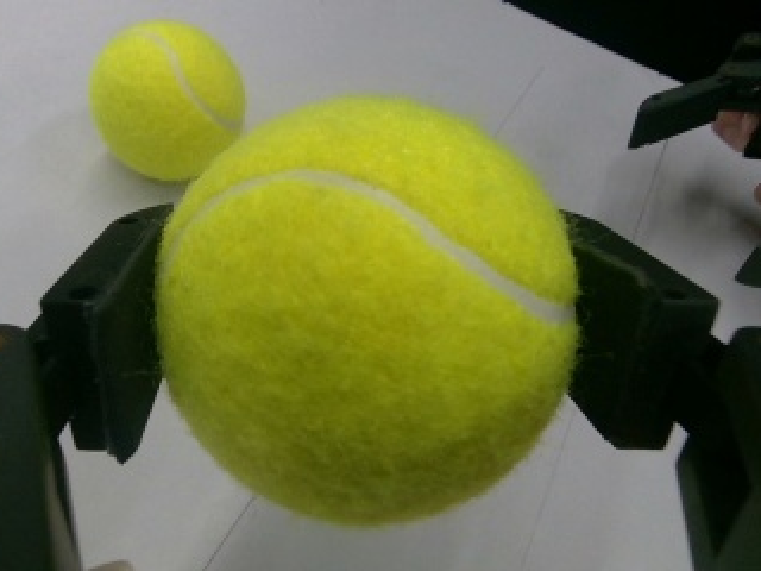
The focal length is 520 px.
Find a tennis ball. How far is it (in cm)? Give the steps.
Pixel: (167, 98)
Edge pixels: (110, 147), (221, 46)
Size in pixels = sqrt((221 - 110)^2 + (147 - 46)^2) = 150 px
Real size: about 6.2 cm
Distance from the camera = focal length * real size / size in pixels = 520 * 6.2 / 150 = 21.5 cm
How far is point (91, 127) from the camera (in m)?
0.26
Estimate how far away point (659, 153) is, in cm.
32.7
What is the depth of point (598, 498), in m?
0.20
